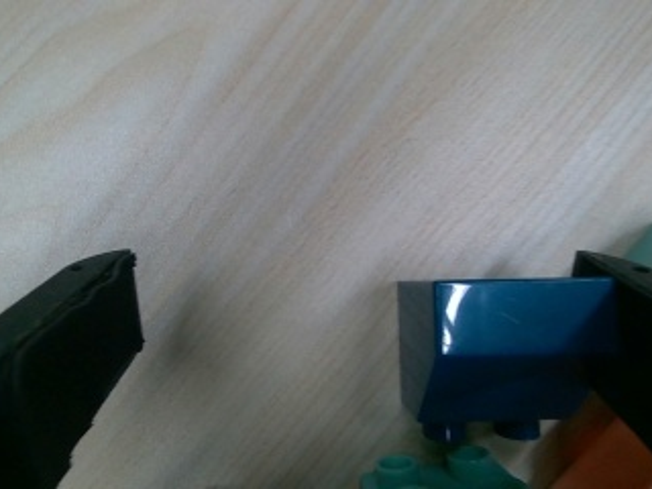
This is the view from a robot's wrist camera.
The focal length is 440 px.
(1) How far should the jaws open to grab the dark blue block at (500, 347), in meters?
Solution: 0.032 meters
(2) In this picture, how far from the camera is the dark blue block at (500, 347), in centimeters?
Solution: 7.8 centimeters
